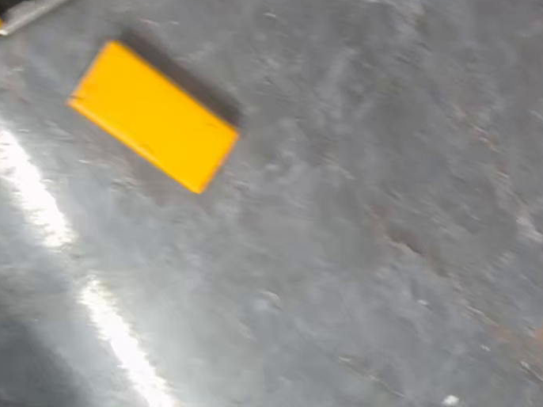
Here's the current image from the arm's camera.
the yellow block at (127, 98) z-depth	20.7 cm
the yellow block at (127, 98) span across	2.9 cm
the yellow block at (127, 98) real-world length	6.1 cm
